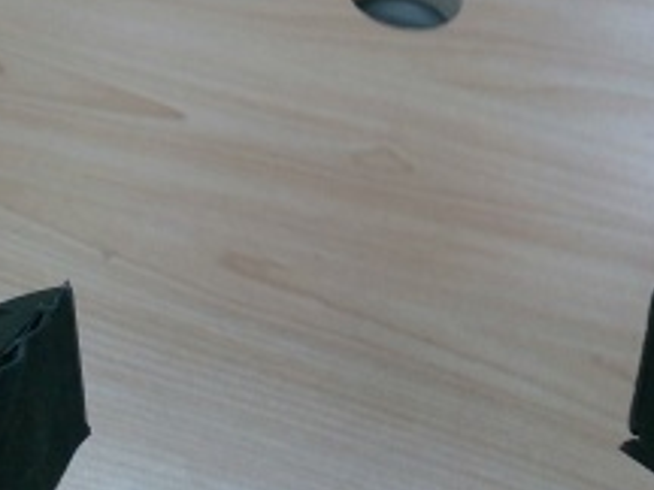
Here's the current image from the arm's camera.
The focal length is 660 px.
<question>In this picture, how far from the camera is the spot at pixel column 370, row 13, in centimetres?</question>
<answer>28.9 cm</answer>
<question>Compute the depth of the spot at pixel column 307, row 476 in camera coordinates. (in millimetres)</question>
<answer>169 mm</answer>
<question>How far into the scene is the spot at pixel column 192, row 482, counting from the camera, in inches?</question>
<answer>6.5 in</answer>
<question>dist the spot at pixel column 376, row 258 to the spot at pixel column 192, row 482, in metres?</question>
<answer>0.088 m</answer>
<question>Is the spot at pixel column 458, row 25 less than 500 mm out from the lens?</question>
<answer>Yep</answer>
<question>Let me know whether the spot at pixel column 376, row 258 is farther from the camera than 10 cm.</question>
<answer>Yep</answer>
